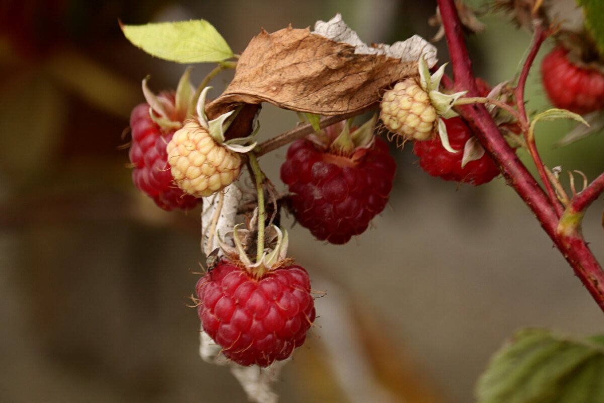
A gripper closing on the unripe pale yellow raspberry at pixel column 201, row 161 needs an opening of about 11 millimetres.
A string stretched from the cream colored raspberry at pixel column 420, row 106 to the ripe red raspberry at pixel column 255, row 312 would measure 43 millimetres.
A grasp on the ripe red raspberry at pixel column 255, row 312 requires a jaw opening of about 19 millimetres.
